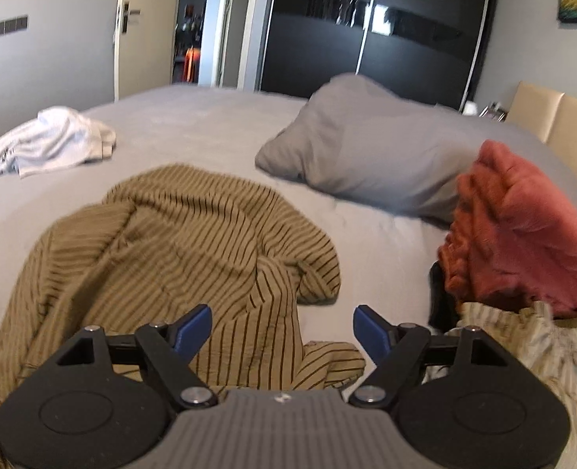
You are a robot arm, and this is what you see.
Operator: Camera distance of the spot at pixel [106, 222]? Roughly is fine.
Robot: around 38 centimetres
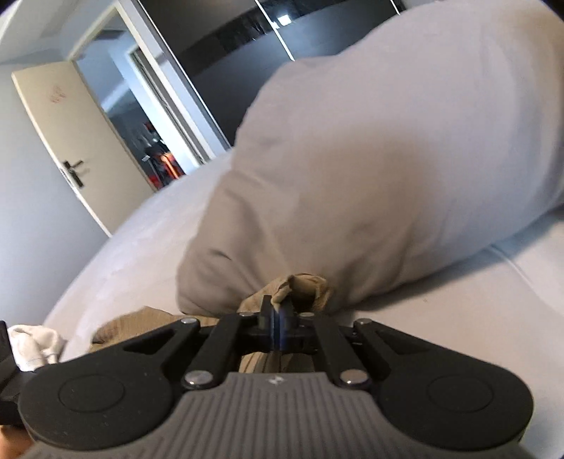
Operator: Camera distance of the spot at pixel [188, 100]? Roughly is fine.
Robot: around 178 centimetres
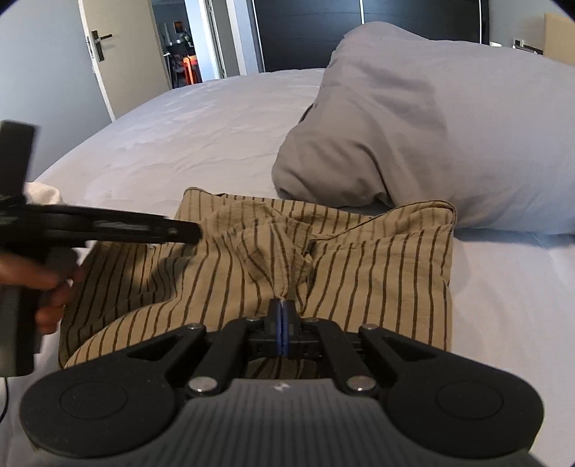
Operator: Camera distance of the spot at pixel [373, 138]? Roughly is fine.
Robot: around 24 centimetres
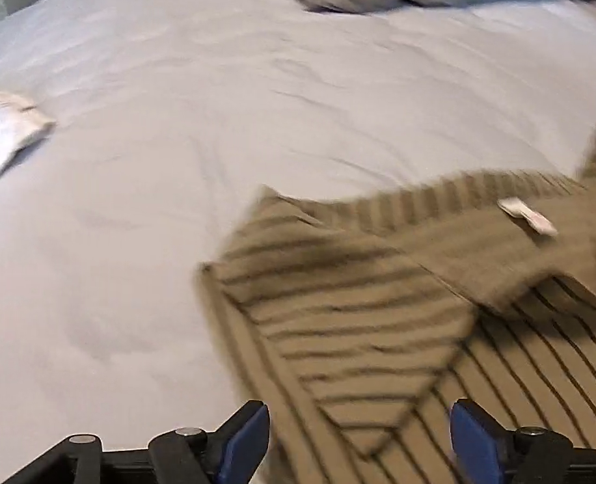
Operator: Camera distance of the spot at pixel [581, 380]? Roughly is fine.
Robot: around 18 centimetres
